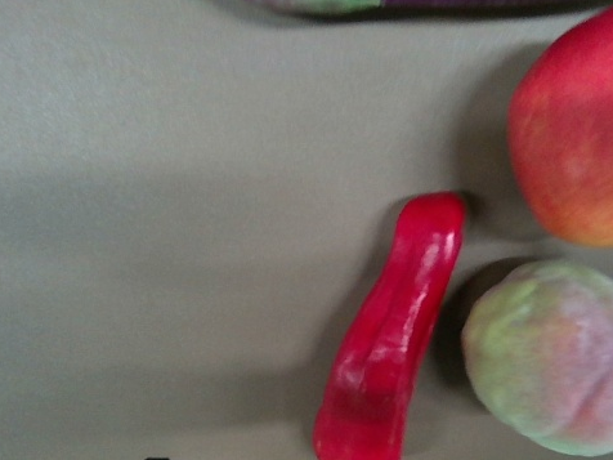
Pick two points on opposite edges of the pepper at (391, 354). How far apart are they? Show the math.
Real size ≈ 3.2 cm
Edges: (343, 341), (420, 362)
Size in pixels = sqrt((420 - 343)^2 + (362 - 341)^2) = 80 px
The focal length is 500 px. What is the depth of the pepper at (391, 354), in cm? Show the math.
Distance = focal length * real size / size in pixels = 500 * 3.2 / 80 = 20.0 cm
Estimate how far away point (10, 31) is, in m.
0.183
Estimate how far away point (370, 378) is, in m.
0.195
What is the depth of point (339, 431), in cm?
20.6
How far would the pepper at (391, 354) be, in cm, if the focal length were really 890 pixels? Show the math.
Distance = focal length * real size / size in pixels = 890 * 3.2 / 80 = 35.6 cm
